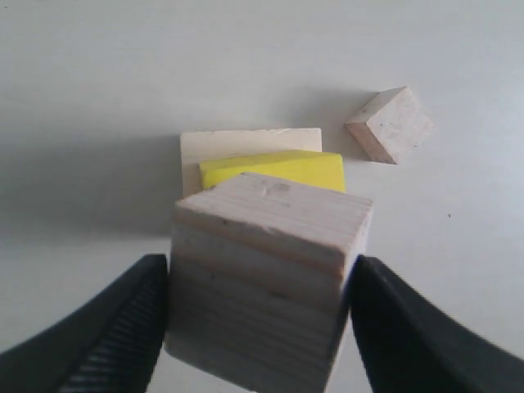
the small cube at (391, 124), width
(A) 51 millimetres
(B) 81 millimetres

(A)

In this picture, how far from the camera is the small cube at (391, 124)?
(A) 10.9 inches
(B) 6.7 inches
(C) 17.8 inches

(A)

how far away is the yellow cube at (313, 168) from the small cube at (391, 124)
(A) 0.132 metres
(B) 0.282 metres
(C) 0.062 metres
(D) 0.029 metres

(A)

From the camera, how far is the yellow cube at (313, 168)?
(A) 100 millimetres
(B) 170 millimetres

(B)

